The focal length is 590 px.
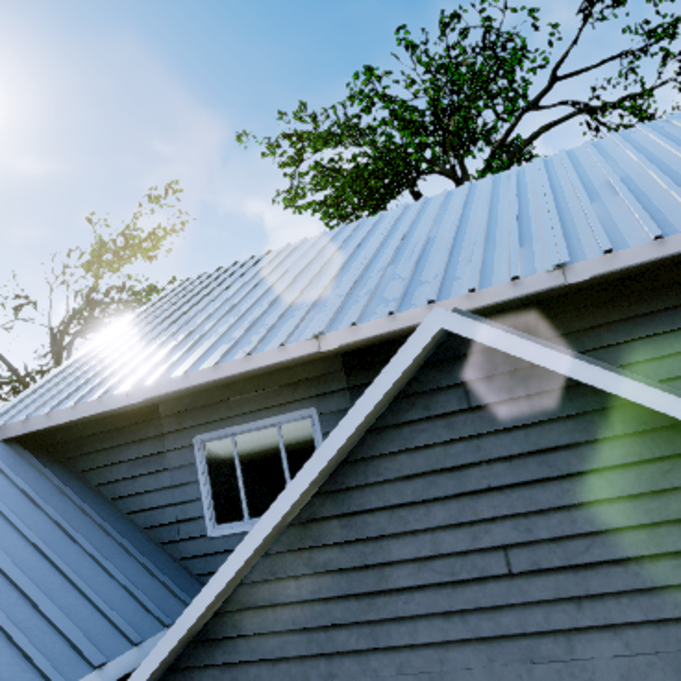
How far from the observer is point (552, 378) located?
392cm

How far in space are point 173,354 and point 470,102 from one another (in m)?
13.0

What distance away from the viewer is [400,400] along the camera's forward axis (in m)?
4.37

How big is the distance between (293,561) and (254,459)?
381cm

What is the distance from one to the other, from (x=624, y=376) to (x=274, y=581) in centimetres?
302

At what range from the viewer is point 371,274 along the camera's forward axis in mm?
8880

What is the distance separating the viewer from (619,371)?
3.85 m

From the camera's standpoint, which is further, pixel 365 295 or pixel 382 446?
pixel 365 295

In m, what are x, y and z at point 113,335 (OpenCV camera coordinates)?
(-4.50, -0.13, 12.38)

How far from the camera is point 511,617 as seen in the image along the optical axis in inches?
156

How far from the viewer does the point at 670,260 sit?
594cm

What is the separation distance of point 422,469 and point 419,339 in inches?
37.9

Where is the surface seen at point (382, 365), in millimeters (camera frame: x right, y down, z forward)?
(557, 307, 7617)

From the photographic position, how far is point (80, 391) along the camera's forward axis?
9.47 metres

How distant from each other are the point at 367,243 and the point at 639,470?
25.8 ft

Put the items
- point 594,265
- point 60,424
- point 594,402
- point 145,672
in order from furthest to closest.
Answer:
point 60,424 > point 594,265 > point 145,672 > point 594,402

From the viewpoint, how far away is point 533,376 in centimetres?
397

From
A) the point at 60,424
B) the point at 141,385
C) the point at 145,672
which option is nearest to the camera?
the point at 145,672

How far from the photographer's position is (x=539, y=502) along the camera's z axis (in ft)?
12.9

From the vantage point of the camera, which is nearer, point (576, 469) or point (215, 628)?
point (576, 469)

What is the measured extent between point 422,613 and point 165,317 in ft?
29.0

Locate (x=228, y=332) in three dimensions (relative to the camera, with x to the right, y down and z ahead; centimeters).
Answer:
(-166, -15, 916)

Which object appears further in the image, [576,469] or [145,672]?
[145,672]
